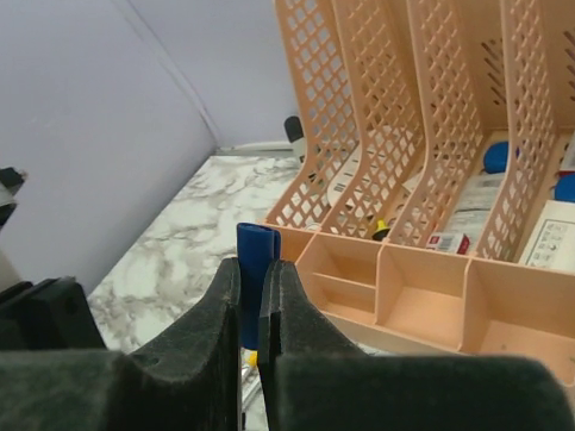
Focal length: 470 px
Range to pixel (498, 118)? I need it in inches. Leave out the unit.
22.1
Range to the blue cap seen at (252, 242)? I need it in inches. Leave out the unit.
5.6
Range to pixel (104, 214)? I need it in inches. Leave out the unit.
31.6
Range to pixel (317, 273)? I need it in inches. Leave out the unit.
18.8
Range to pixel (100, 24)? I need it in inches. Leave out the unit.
30.0
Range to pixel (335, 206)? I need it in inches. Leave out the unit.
19.7
